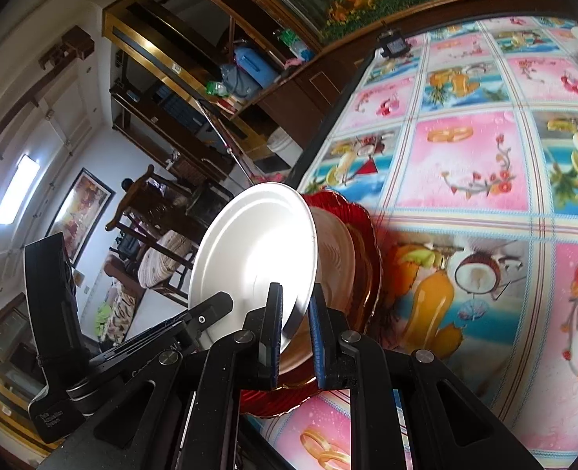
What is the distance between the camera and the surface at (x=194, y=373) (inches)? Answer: 2.6 inches
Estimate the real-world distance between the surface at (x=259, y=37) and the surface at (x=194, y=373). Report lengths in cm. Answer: 167.4 centimetres
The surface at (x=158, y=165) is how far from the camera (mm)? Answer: 4380 millimetres
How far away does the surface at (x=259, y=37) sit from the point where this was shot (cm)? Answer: 113.2 centimetres
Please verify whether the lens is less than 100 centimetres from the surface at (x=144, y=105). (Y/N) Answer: N
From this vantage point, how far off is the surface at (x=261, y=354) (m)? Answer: 0.073 metres
